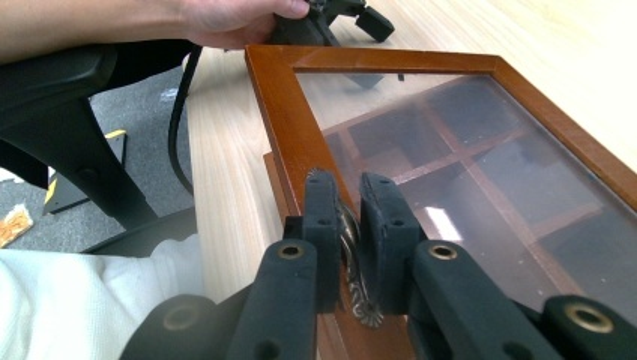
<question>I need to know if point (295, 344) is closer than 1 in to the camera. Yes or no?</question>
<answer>No</answer>
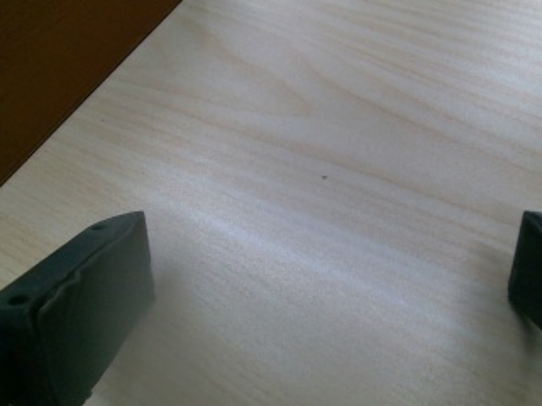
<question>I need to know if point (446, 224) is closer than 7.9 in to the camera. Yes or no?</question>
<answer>Yes</answer>
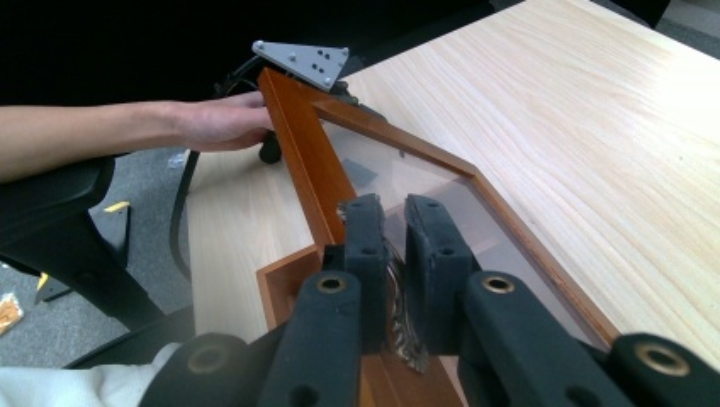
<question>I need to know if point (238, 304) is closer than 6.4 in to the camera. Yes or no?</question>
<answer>No</answer>
